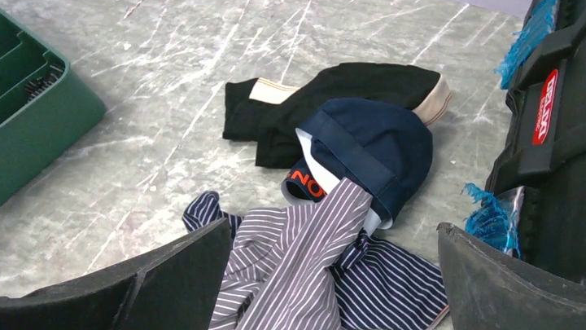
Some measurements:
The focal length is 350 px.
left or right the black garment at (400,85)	Right.
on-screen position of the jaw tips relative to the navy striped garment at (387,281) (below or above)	Above.
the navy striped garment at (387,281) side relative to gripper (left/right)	Right.
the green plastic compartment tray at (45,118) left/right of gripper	Left.
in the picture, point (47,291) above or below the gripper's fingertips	Below.
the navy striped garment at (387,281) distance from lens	0.35 m.
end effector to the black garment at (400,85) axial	0.26 m.
